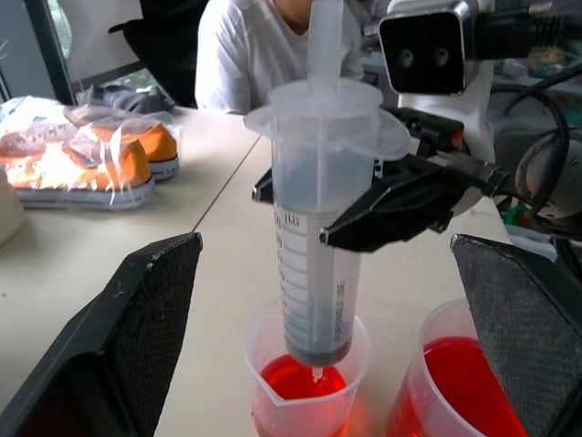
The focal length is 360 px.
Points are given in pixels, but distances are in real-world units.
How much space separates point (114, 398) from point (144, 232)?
0.403 metres

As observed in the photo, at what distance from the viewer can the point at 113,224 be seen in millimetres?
443

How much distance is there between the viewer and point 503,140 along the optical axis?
0.752 feet

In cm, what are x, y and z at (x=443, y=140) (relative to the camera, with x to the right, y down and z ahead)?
(6.9, -3.5, 16.4)

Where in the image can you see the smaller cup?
(307,379)

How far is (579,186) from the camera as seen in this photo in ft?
0.773

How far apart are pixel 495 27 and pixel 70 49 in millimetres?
1141

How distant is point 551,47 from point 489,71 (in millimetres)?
30

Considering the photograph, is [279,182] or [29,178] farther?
[29,178]

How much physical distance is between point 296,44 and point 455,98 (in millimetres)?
801

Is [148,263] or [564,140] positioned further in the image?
[564,140]

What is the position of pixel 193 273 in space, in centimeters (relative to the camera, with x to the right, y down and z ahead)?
(-2.6, 1.4, 9.6)

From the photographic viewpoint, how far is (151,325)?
0.070m

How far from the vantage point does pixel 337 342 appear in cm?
19.0

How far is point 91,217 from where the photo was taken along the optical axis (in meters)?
0.448

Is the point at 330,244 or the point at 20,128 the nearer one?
the point at 330,244

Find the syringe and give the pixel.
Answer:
(316, 245)

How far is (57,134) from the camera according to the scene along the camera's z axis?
456 millimetres

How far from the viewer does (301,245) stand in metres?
0.152
